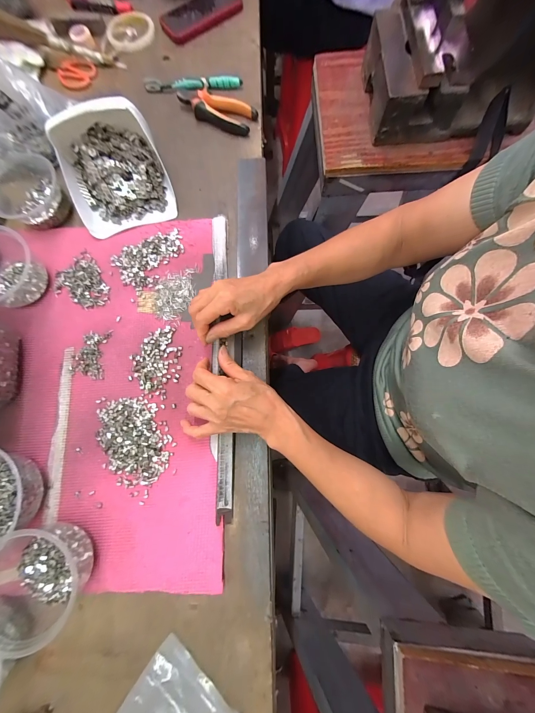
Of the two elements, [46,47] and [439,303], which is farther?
[46,47]

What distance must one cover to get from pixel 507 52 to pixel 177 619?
3.043ft

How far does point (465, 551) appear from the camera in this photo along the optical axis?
218mm

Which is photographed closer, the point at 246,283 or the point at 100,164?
the point at 246,283

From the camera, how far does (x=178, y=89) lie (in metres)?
0.479

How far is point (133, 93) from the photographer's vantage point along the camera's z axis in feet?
1.641

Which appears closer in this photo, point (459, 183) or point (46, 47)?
point (459, 183)

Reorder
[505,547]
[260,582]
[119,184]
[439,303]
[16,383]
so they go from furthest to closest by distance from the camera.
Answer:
[119,184] > [16,383] > [260,582] > [439,303] > [505,547]

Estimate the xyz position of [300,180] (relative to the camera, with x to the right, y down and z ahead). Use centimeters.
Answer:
(10.6, -56.4, 81.7)

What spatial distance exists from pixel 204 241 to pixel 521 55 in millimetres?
571

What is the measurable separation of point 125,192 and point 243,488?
0.488 meters

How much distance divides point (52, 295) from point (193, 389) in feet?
0.951

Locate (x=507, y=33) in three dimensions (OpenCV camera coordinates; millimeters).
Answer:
(352, -475, 375)

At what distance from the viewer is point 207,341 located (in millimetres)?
342

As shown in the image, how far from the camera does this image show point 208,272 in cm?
40.0

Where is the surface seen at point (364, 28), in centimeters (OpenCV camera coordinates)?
(35.0, -118.7, 92.3)

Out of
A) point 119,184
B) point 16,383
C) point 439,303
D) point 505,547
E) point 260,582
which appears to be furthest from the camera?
point 119,184

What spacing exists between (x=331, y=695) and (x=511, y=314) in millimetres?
796

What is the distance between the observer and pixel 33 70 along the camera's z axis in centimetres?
51.0

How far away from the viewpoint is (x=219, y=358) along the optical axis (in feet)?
1.121

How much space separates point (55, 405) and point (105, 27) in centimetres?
77.4

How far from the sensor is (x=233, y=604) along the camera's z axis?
0.313 metres

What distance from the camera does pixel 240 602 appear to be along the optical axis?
31.1cm
